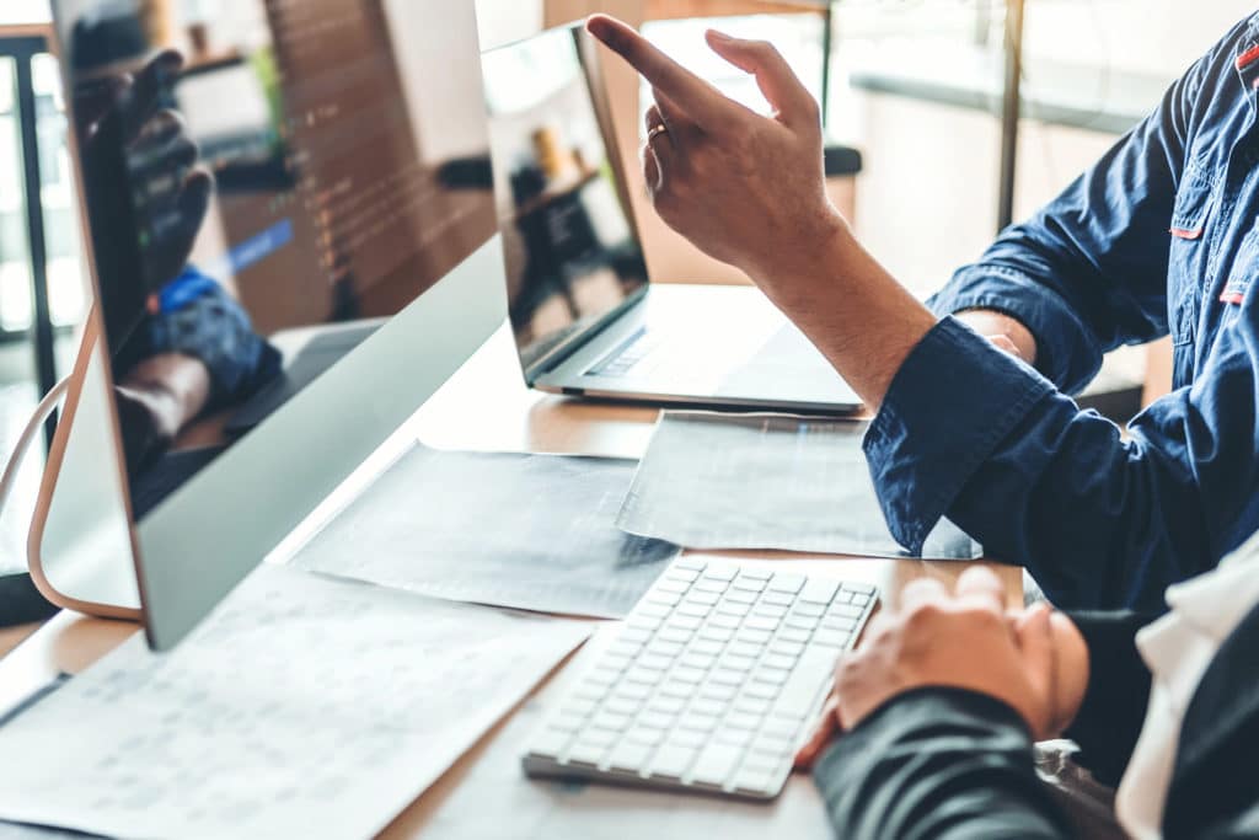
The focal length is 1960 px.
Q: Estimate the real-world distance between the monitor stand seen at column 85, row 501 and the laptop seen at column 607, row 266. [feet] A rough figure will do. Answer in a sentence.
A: They're about 2 ft apart.
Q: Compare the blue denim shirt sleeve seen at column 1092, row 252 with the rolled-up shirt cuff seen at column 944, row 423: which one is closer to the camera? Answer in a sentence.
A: The rolled-up shirt cuff is closest.
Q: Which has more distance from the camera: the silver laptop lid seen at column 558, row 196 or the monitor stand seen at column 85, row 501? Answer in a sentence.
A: The silver laptop lid is further.
